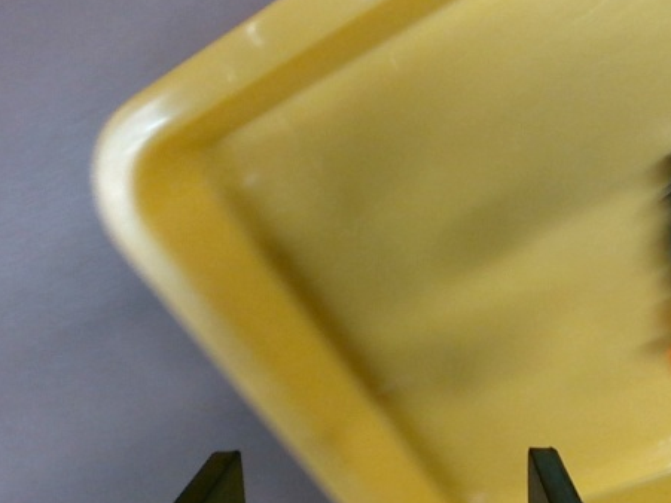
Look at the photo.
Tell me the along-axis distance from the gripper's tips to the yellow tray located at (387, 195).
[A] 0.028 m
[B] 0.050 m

B

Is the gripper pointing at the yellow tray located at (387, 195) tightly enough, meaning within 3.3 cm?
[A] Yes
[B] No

B

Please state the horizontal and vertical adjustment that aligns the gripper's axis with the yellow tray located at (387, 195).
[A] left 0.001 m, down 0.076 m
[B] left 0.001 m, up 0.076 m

B

